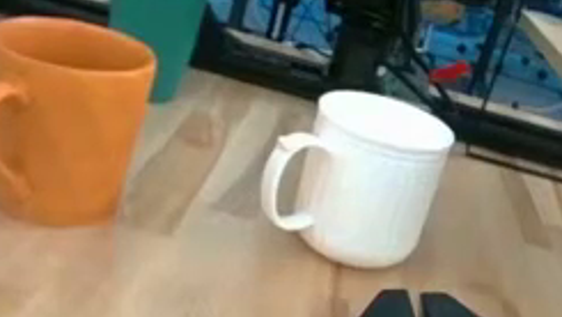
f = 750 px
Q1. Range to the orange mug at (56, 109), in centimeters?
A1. 37.8 cm or so.

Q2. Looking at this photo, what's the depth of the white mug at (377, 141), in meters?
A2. Depth: 0.420 m.

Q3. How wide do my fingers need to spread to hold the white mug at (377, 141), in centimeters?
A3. The white mug at (377, 141): about 10.0 cm.

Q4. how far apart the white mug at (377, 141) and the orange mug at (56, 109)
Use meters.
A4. I get 0.170 m.

